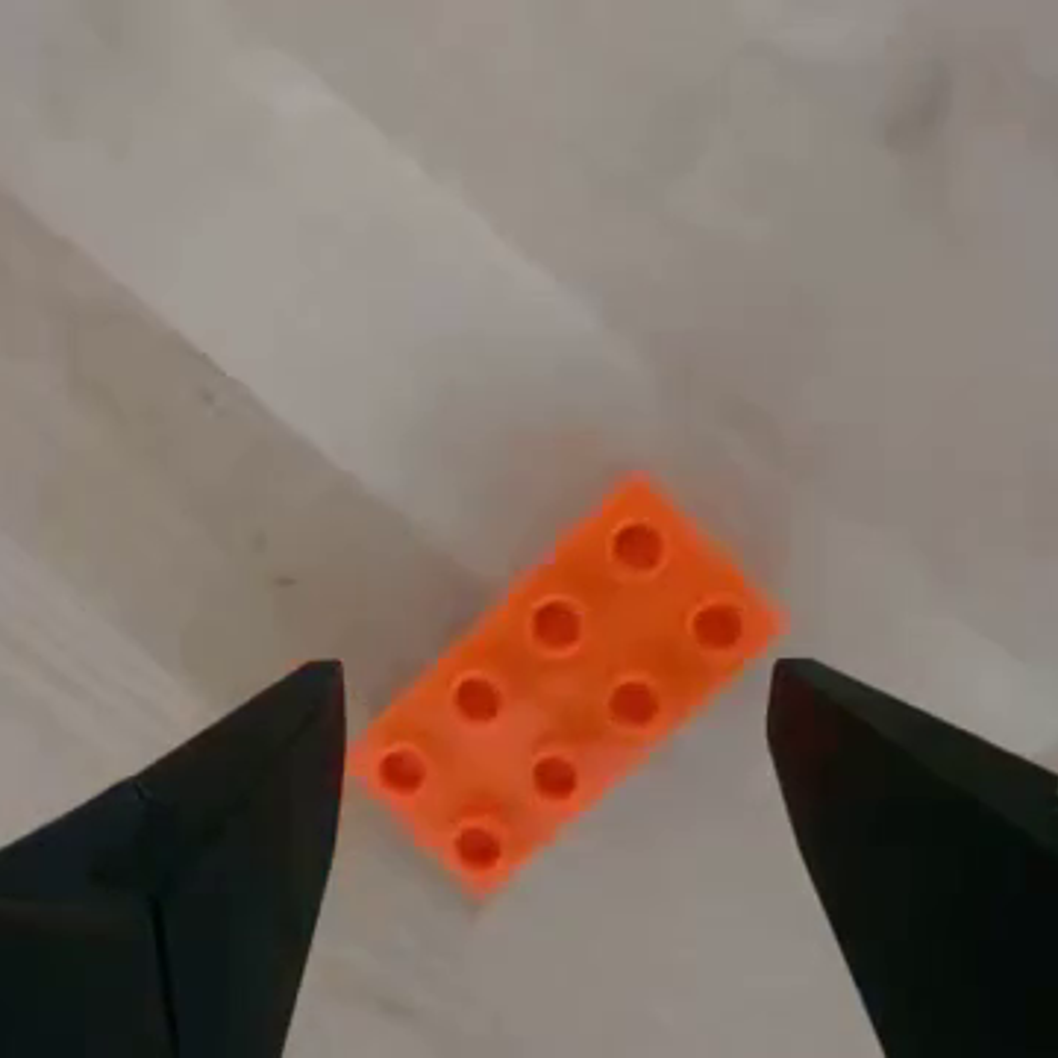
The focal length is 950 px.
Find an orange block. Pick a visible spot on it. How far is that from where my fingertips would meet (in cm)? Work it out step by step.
Where the fingertips would meet: pixel (559, 694), depth ≈ 10.9 cm
Orange block: pixel (633, 621), depth ≈ 13.3 cm
Ahead = object depth − fingertip depth = 13.3 − 10.9 = 2.4 cm
Right of the fingertips ≈ 1.3 cm
Down from the fingertips ≈ -0.6 cm
Straight-line distance = √(ahead² + right² + down²) = √(2.4² + 1.3² + (-0.6)²) = 2.8 cm
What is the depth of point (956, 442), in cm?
14.7
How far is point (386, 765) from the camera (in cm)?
14.0
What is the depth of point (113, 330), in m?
0.159
